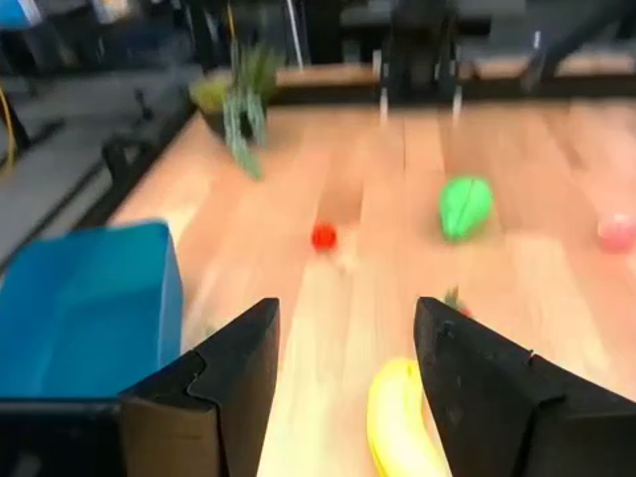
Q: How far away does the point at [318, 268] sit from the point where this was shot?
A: Approximately 40.2 cm
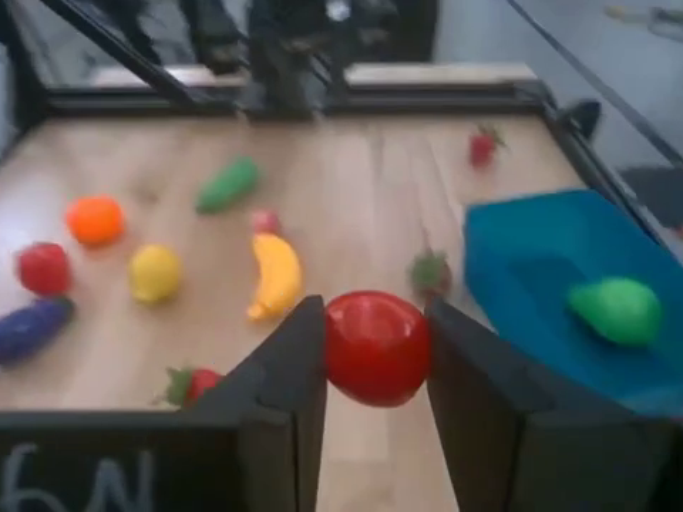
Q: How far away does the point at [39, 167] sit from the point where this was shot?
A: Approximately 57.0 cm
